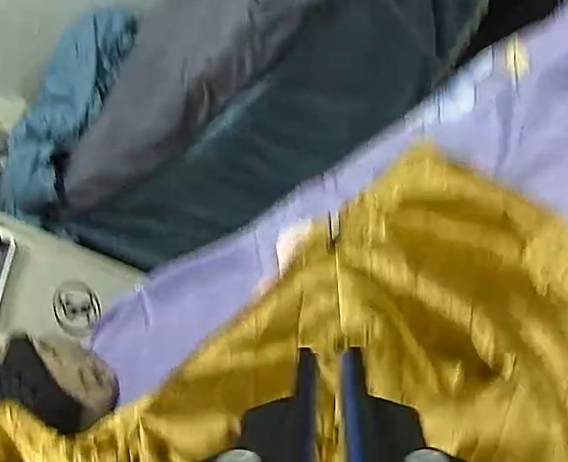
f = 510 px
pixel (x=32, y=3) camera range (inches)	70.6
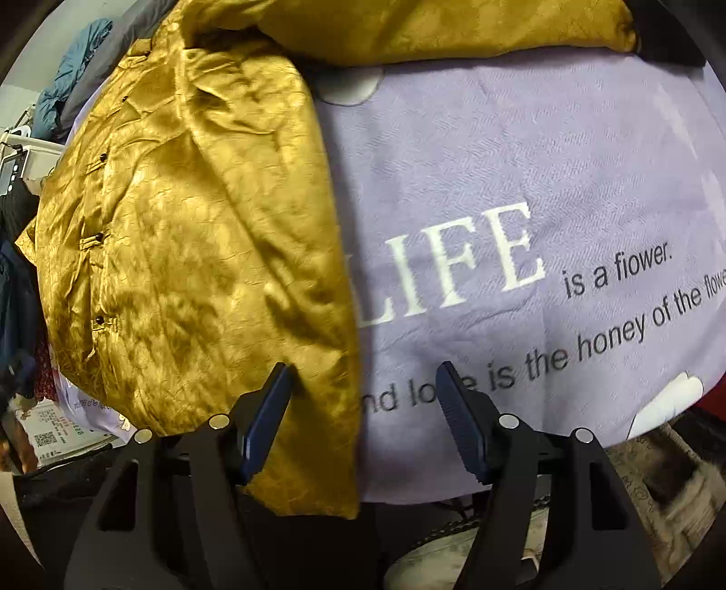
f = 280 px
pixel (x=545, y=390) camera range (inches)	4.0
